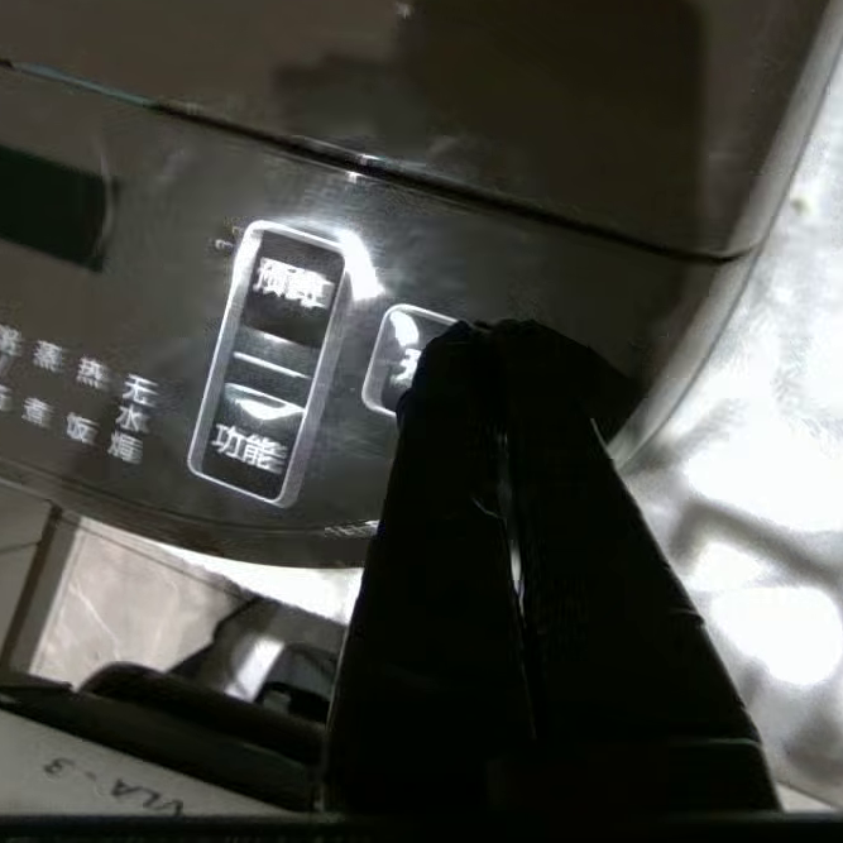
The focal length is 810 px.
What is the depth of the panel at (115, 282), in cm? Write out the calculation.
Physical size: about 8.4 cm
Edge pixels: (53, 498), (165, 112)
Size in the image = sqrt((165 - 53)^2 + (498 - 112)^2) = 402 px
Depth = focal length * physical size / size in the image = 810 * 8.4 / 402 = 16.9 cm
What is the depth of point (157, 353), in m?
0.16
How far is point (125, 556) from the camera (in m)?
1.24
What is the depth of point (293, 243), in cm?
15.6
